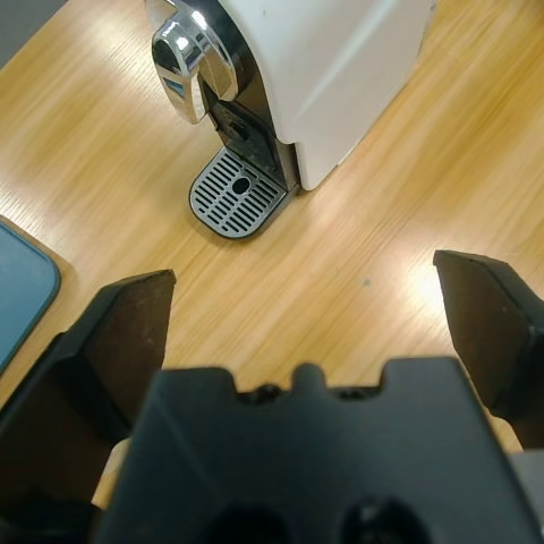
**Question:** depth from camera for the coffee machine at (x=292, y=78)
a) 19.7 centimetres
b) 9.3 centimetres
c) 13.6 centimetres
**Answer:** a)

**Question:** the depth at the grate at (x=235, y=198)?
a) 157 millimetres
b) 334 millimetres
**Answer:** b)

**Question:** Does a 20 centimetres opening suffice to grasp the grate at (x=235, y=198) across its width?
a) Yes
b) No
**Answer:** a)

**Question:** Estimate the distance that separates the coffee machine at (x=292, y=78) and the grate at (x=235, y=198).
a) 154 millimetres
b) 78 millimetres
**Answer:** a)

